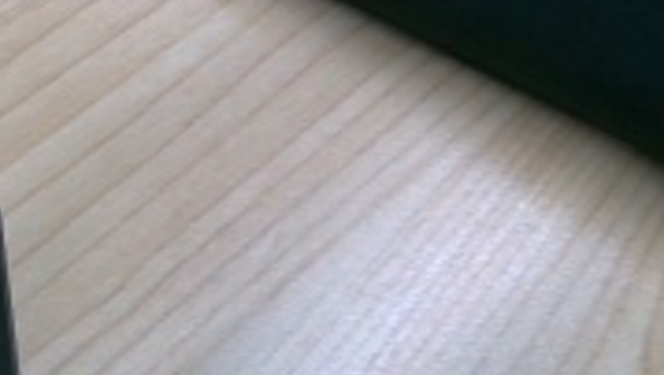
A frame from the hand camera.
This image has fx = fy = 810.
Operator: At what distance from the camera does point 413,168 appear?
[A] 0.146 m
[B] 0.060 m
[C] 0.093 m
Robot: A
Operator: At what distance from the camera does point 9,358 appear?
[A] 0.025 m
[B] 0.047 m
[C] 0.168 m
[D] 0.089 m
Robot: D
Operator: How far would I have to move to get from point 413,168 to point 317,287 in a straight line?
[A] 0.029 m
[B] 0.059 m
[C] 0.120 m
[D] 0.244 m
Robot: A
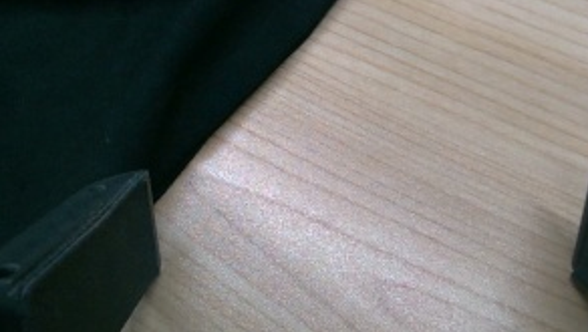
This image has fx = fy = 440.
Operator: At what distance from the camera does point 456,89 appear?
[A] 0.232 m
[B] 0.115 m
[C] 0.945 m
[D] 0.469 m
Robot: B
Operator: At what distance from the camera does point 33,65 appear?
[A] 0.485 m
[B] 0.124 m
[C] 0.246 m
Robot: B
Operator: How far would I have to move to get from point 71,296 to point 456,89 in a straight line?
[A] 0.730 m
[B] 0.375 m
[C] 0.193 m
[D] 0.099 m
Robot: D
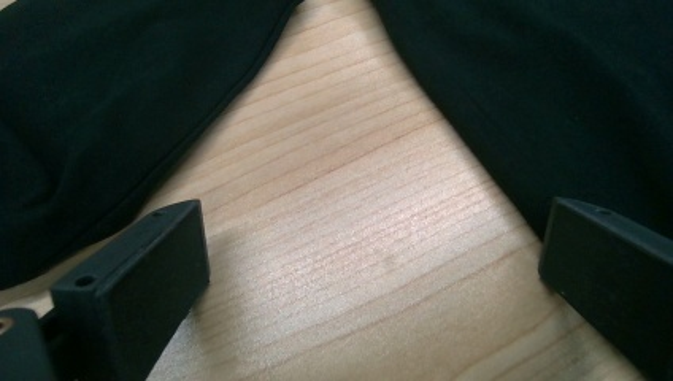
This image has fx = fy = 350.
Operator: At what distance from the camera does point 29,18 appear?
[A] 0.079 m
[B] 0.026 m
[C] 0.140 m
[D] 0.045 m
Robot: C
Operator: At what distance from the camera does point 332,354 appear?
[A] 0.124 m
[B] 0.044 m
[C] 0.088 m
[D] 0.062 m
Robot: C
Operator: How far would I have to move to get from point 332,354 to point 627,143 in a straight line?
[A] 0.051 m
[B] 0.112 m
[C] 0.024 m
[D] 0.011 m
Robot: B
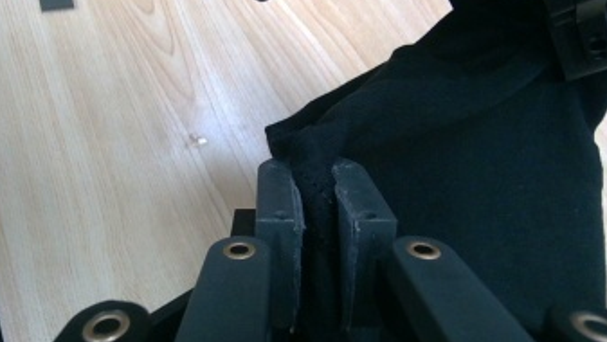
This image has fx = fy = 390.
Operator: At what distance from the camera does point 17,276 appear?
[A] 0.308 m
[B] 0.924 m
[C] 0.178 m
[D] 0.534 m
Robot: C
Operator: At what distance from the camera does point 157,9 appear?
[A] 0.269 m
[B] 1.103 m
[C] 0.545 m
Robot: A
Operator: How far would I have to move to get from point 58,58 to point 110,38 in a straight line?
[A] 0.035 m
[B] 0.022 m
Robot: A
